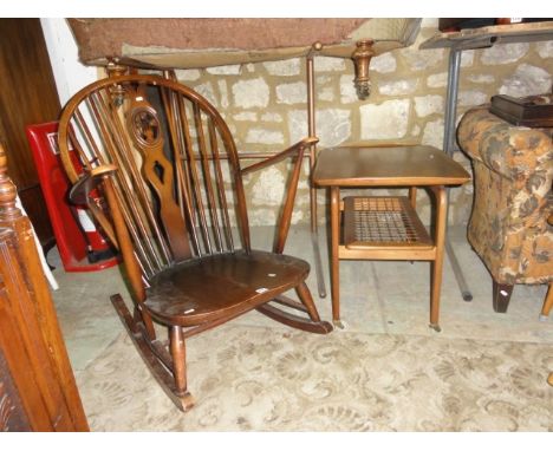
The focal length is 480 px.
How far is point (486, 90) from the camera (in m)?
1.880
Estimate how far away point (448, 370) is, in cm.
128.1
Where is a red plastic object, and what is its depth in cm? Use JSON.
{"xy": [59, 208], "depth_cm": 186.6}
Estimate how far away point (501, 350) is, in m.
1.336
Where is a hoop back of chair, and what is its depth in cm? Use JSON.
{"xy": [161, 165], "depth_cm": 139.0}
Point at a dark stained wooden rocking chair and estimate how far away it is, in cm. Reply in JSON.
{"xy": [177, 216], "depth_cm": 139.4}
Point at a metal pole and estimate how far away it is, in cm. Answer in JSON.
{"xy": [450, 150], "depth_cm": 179.6}
